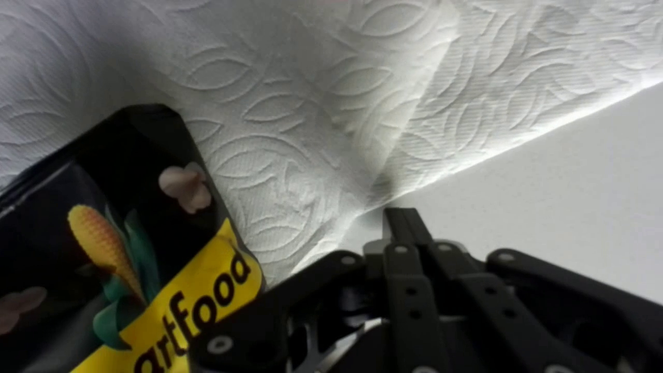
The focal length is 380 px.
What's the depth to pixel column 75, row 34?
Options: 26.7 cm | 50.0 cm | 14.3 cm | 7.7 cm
14.3 cm
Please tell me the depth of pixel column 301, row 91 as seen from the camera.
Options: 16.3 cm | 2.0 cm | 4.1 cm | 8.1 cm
16.3 cm
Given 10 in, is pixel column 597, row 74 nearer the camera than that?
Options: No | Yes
Yes
